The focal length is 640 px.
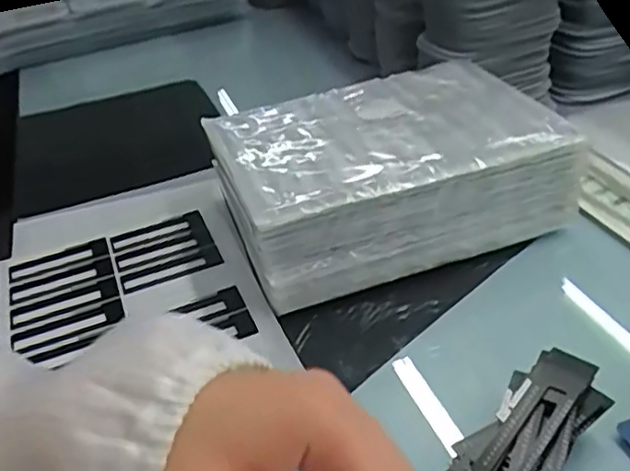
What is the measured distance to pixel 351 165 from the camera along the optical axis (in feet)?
1.671

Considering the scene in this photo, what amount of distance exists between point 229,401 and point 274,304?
0.277 m

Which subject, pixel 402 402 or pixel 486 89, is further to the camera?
pixel 486 89

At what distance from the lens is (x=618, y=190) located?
0.551 m

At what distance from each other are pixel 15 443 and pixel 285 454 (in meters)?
0.083

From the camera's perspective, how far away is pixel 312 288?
0.486 m

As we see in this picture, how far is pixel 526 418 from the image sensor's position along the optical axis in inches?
14.05

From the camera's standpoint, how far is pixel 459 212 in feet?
1.618

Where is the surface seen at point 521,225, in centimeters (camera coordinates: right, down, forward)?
(16.8, -0.8, 52.0)

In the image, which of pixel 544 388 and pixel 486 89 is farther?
pixel 486 89

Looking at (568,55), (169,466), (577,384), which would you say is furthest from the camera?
(568,55)

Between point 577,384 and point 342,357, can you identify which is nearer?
point 577,384

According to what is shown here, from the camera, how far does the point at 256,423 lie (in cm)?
20.2

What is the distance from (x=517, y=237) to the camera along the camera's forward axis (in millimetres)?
528

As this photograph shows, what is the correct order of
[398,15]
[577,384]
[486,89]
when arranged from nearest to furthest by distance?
[577,384]
[486,89]
[398,15]

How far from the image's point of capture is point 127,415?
19.0 centimetres

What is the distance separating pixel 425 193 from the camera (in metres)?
0.470

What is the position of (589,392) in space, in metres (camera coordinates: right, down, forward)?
(0.162, 0.092, 0.376)

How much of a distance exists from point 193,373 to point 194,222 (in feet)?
1.318

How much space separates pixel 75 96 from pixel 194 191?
13.35 inches

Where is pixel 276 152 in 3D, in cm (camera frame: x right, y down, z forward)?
(-3.1, -6.9, 52.8)

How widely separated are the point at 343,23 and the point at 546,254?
554mm

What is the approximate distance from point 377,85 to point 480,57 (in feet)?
0.369
